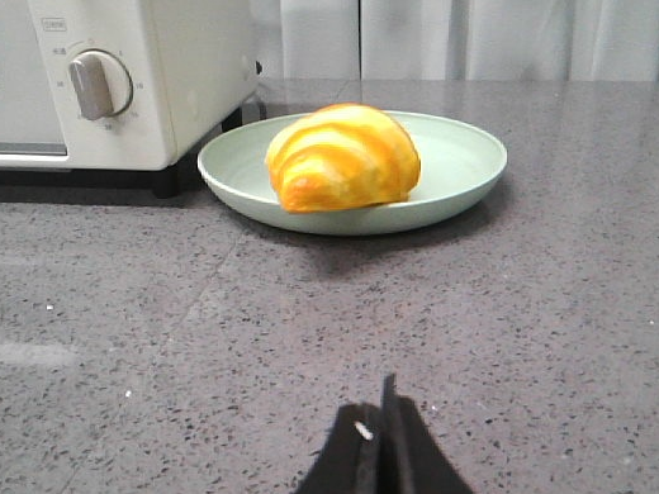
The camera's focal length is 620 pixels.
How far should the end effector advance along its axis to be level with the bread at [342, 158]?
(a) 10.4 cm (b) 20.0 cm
b
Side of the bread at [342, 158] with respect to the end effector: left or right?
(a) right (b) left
b
